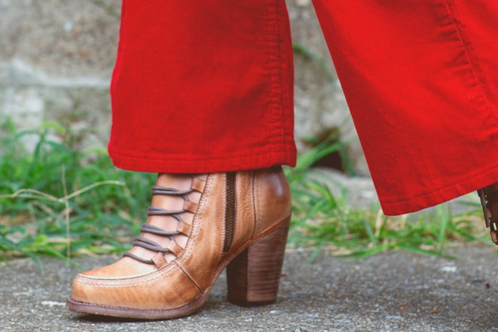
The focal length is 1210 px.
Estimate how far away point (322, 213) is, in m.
1.715
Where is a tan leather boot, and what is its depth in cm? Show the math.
Pixel: (197, 248)
Edge pixels: (72, 310), (290, 198)
Apparent span = √((290 − 72)² + (310 − 198)²) = 245 px
True span ≈ 26.0 cm
Depth = focal length × true span / apparent span = 1210 × 26.0 / 245 = 128.4 cm
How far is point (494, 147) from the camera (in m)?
1.130
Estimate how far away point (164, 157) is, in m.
1.285
